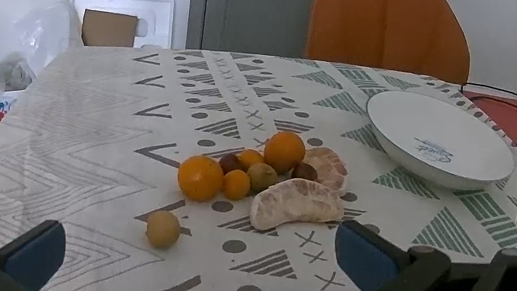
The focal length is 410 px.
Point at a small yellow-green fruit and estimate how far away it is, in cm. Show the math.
Location: (163, 228)
Opposite edges: (163, 210), (163, 249)
Apparent size = 249 - 210 = 39 px
Physical size ≈ 3.0 cm
Distance from the camera = focal length × physical size / apparent size = 410 × 3.0 / 39 = 31.5 cm
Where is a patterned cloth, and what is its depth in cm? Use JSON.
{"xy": [107, 111], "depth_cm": 47.0}
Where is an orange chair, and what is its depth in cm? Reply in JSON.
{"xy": [386, 20], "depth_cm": 95.0}
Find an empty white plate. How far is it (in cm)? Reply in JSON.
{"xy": [440, 140], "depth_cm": 48.6}
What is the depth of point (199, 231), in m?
0.32
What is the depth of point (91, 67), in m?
0.58
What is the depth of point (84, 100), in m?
0.49
